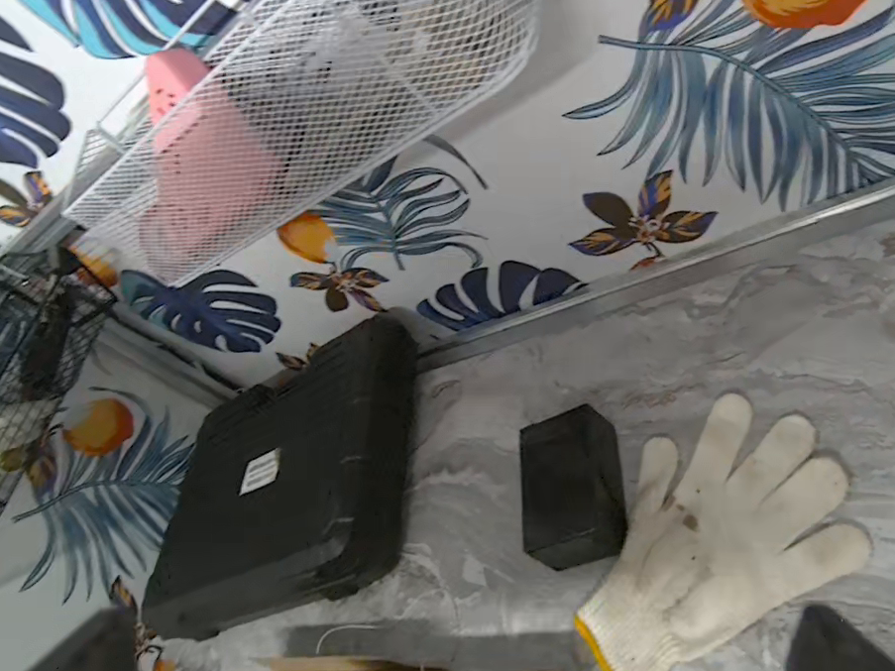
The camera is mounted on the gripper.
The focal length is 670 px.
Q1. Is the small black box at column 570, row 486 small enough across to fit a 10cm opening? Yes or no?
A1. yes

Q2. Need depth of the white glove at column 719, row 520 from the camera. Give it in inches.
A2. 18.4in

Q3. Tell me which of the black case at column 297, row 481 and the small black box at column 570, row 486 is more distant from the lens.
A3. the black case

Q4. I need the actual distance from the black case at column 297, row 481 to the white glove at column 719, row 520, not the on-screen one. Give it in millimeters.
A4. 437mm

